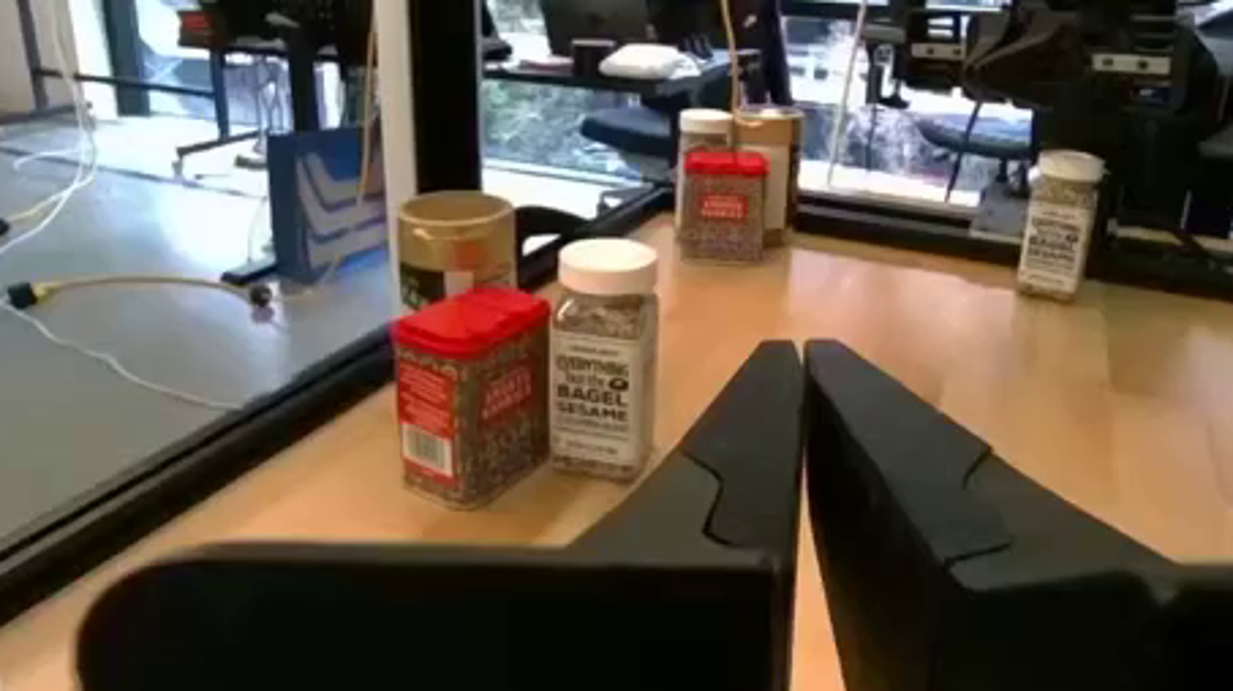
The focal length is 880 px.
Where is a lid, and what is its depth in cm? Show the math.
Position in the image: (455, 327)
Endpoints: (409, 345), (537, 299)
Size in the image = sqrt((537 - 409)**2 + (345 - 299)**2) = 136 px
Physical size ~ 6.3 cm
Depth = focal length * physical size / size in the image = 880 * 6.3 / 136 = 40.8 cm
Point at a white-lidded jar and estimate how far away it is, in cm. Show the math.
Position in the image: (608, 267)
Endpoints: (599, 474), (607, 240)
Size in the image = sqrt((607 - 599)**2 + (474 - 240)**2) = 234 px
Physical size ~ 11.2 cm
Depth = focal length * physical size / size in the image = 880 * 11.2 / 234 = 42.1 cm
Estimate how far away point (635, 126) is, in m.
2.98
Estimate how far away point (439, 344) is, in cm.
37.4
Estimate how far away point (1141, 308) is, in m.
0.65
